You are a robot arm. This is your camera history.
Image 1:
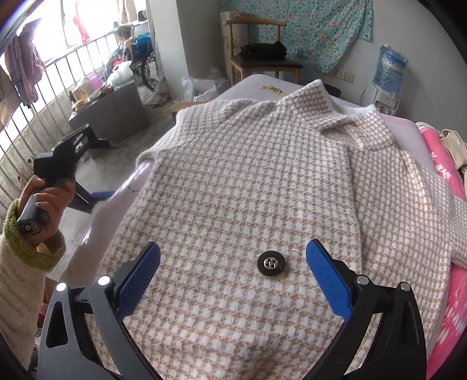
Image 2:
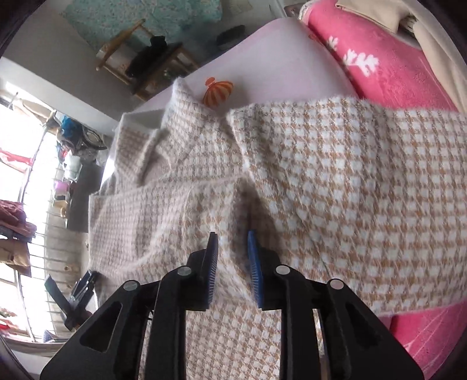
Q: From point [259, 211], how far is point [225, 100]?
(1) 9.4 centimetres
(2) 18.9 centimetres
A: (2)
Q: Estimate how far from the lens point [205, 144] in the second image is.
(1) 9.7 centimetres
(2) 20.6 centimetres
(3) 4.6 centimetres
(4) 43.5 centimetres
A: (2)
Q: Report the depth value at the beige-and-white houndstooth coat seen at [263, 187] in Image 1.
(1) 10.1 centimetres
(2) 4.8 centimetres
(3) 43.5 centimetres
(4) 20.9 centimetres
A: (4)
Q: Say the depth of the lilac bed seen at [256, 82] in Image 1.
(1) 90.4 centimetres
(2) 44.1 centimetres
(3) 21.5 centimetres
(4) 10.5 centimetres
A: (2)
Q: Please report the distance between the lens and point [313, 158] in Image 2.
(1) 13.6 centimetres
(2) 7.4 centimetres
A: (1)
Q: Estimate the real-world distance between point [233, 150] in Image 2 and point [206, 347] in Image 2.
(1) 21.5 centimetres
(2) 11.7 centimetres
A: (1)
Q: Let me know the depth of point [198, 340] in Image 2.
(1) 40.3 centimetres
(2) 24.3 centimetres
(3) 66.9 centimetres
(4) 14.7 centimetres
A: (4)
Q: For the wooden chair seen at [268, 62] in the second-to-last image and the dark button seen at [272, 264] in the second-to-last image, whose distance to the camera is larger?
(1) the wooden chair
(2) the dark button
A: (1)
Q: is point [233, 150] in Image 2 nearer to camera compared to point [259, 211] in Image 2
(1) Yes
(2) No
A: (2)
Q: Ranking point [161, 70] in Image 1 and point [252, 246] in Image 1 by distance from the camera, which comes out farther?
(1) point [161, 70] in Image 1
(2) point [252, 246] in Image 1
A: (1)
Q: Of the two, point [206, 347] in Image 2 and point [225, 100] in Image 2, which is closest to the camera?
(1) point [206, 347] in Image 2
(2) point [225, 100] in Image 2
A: (1)
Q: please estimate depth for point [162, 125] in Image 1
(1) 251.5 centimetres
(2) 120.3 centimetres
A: (2)
